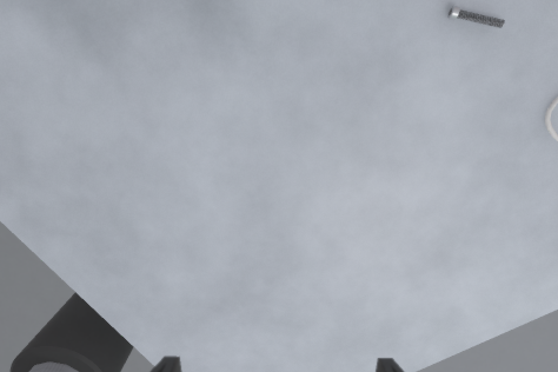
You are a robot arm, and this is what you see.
Question: Which direction and how far sideways to align the fingertips with the bolt (centimeters)? Digits only. Positive means right.
Answer: +12.3

Question: In image terms, is the surface at (431, 4) left of the end effector?
Answer: No

Question: fingertips—the surface at (506, 42) distance (centimeters)? Digits only.
Answer: 26.0

Question: What side-to-side motion aligns the claw with the surface at (44, 72) (centimeters)? Digits only. Use signs: + is right.
Answer: -16.1

Question: What's the forward offset of the bolt from the fingertips along the tool axis (centimeters)? Digits only.
Answer: 18.2

Question: For the tool to point directly at the bolt, does it move up or down in the camera picture?
Answer: up

